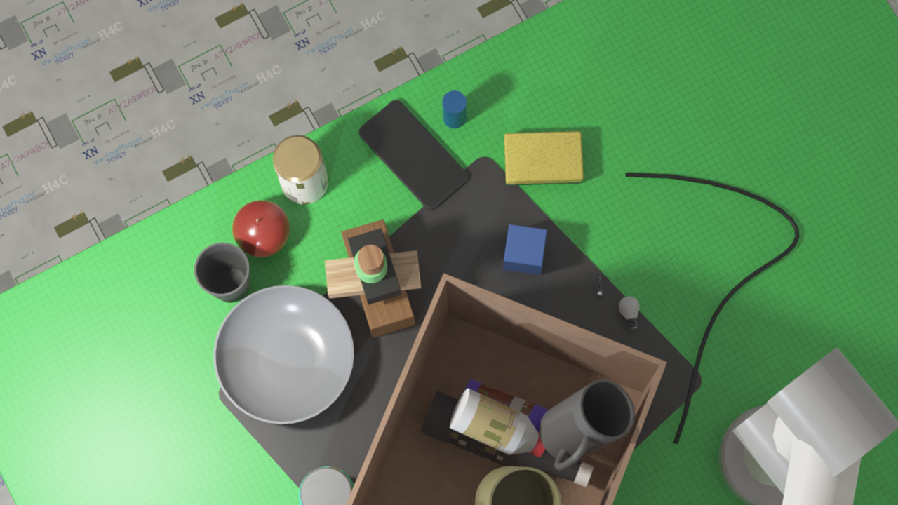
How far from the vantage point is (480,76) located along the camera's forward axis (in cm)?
246.6

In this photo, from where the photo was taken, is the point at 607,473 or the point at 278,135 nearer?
the point at 607,473

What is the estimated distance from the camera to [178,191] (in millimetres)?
3205

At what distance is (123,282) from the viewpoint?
239.8 cm

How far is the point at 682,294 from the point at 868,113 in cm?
37.8

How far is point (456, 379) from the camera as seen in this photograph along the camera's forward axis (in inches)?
92.82

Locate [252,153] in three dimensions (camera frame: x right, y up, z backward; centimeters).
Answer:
(-36.8, 18.4, -322.1)

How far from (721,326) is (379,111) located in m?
0.566

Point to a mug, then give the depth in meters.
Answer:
(574, 429), 2.119 meters

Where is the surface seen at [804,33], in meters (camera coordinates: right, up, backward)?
(0.511, 0.315, -2.478)

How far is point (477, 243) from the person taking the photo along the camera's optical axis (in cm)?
240.6

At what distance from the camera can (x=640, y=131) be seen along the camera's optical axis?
96.27 inches

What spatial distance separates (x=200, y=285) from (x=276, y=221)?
138 mm

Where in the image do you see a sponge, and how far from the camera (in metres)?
(544, 158), 2.409 metres

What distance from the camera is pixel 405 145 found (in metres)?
2.432

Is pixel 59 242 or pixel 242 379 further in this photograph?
pixel 59 242

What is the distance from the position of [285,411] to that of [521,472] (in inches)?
13.93

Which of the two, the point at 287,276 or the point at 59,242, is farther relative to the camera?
the point at 59,242

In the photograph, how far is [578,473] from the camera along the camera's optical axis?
2.279 meters
